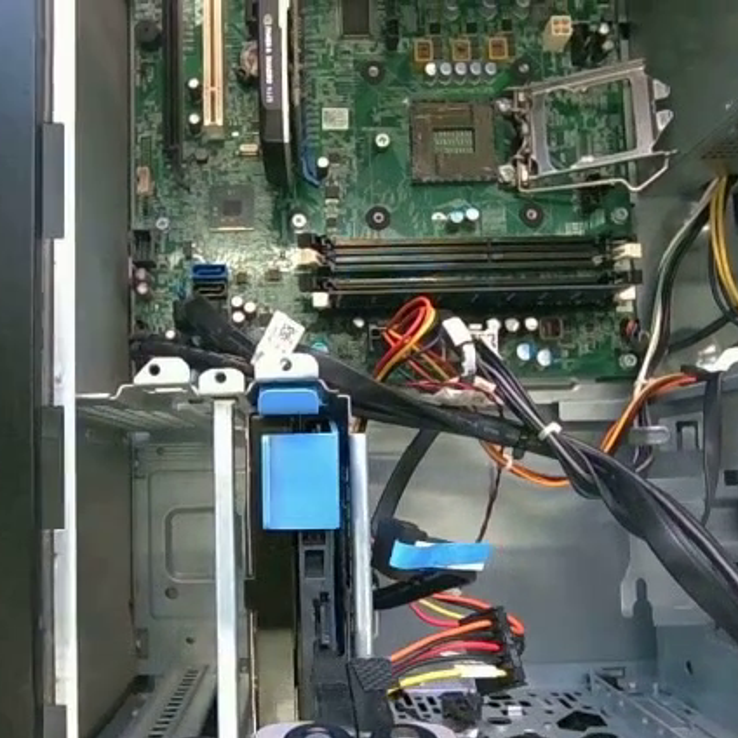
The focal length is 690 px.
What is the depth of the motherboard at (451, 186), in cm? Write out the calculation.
Actual size ≈ 24.2 cm
Opposite edges: (135, 181), (631, 190)
Size in pixels = √((631 − 135)² + (190 − 181)²) = 496 px
Depth = focal length × actual size ÷ size in pixels = 690 × 24.2 ÷ 496 = 33.7 cm
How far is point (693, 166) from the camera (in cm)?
31.5
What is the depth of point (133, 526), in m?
0.340
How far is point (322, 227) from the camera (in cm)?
33.7
